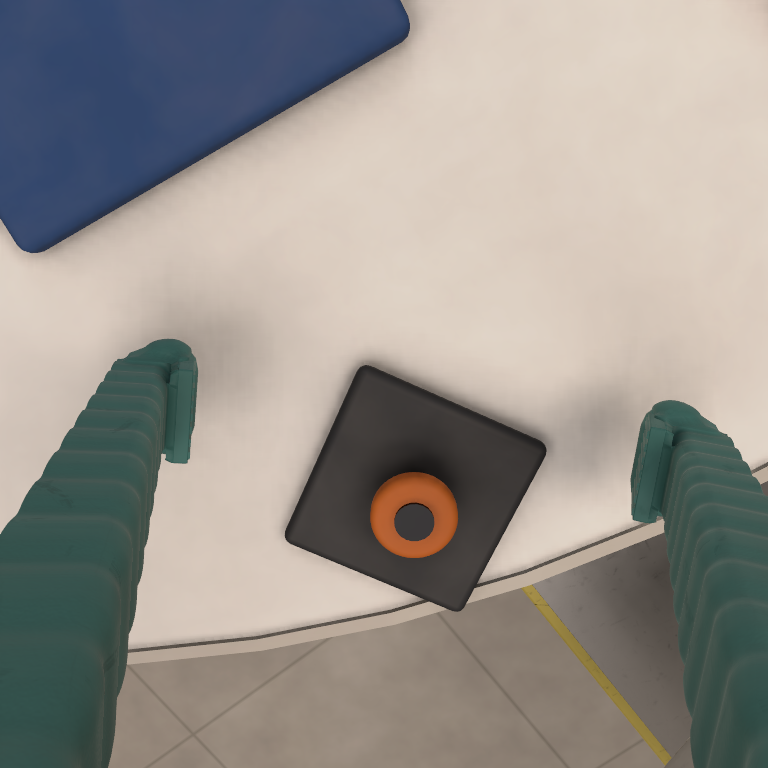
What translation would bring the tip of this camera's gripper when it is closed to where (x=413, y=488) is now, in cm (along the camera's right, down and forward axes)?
(0.0, 3.0, 0.0)

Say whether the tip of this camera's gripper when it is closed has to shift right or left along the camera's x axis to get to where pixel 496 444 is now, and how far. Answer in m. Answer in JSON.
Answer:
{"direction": "right", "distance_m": 0.040}

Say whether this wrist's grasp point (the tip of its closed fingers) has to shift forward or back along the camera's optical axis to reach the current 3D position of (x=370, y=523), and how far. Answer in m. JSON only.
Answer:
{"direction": "forward", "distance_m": 0.032}

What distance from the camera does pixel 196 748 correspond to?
124.5cm

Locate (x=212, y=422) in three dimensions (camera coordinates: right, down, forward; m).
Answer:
(-0.084, 0.019, 0.335)

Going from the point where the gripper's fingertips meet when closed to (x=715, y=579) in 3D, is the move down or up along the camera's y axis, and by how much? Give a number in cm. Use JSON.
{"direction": "down", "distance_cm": 2.3}

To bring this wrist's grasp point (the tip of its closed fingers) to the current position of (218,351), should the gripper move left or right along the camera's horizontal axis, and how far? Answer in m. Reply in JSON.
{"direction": "left", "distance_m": 0.093}

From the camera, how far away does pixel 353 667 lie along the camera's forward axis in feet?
3.950

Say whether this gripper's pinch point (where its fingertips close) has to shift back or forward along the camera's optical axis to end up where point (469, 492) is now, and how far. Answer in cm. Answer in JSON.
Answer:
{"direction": "forward", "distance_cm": 2.7}

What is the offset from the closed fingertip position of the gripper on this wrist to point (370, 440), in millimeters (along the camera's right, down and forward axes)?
(-20, 10, 22)

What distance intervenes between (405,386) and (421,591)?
4.19 inches

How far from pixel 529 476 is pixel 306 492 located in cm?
10.8

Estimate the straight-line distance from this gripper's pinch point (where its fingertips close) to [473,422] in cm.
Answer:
3.5

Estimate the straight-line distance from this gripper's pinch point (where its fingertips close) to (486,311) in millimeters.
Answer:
64

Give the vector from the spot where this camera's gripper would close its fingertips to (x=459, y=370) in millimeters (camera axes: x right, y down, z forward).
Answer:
(23, -23, 24)

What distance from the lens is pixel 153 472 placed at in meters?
0.196

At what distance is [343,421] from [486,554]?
0.098m

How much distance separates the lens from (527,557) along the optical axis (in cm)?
34.9

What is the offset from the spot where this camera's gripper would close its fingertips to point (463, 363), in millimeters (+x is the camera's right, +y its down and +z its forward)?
(25, -26, 23)

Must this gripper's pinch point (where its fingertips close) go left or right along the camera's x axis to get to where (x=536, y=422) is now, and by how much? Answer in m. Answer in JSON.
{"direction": "right", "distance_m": 0.061}
